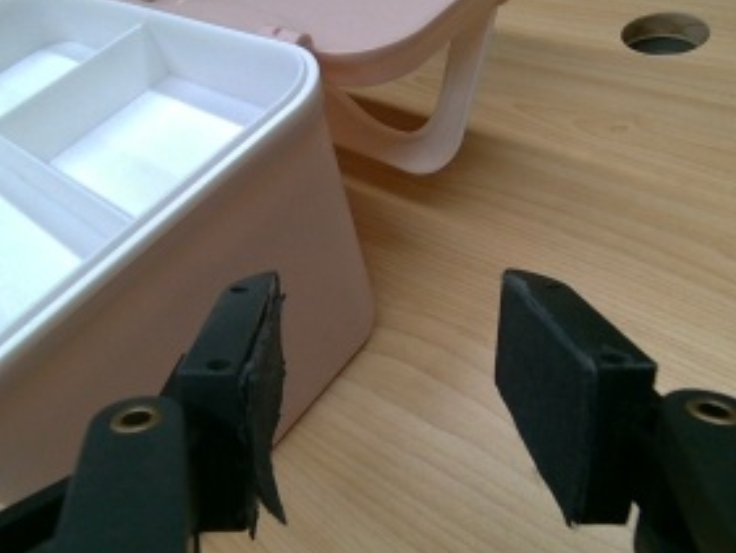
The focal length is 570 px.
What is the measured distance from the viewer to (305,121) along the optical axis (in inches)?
6.61

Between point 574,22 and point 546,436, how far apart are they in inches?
15.12

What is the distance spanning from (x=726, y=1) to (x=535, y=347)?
1.312 ft

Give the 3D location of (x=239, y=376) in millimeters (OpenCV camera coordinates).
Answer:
(-16, 13, 72)

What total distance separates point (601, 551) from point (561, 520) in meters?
0.01

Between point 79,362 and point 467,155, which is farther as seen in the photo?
point 467,155

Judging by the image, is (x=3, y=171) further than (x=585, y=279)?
No

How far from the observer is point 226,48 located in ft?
0.67

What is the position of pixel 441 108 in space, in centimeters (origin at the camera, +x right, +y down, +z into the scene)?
(3.3, -7.5, 25.6)

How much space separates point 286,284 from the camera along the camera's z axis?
0.20 m

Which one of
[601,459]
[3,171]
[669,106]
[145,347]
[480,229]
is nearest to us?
[601,459]

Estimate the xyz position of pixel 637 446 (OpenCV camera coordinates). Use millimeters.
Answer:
(34, 22, 74)

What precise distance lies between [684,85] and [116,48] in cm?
30.2

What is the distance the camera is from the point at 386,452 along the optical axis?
0.754 ft

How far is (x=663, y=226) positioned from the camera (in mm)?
273

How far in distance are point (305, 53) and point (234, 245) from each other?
64 mm

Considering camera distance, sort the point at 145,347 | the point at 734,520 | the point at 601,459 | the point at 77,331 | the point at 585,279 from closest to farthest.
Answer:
the point at 734,520 < the point at 601,459 < the point at 77,331 < the point at 145,347 < the point at 585,279

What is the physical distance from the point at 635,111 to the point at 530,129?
5.8 cm

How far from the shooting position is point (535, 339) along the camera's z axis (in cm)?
8.7

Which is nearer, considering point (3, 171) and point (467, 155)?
point (3, 171)

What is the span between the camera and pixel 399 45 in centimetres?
20.0

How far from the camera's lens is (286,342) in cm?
21.0

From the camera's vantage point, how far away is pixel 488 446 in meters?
0.22
